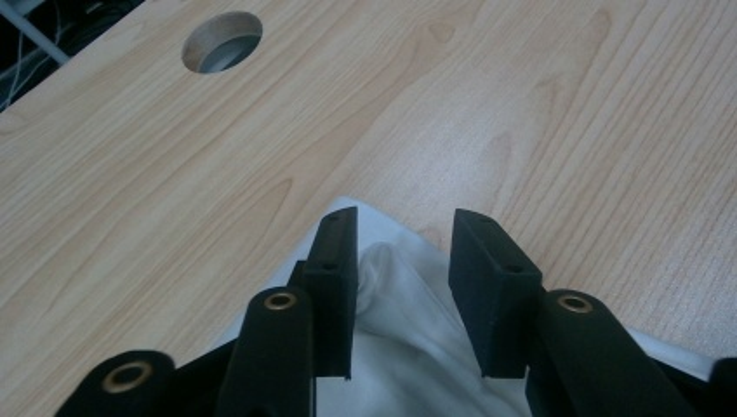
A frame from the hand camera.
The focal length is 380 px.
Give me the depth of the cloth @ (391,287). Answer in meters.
About 0.116m.
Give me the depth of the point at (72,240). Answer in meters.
About 0.172m.
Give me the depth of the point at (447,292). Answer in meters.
About 0.111m.
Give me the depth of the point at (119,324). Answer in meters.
About 0.149m.
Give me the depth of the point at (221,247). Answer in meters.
About 0.155m.
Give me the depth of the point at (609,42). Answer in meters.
About 0.165m.
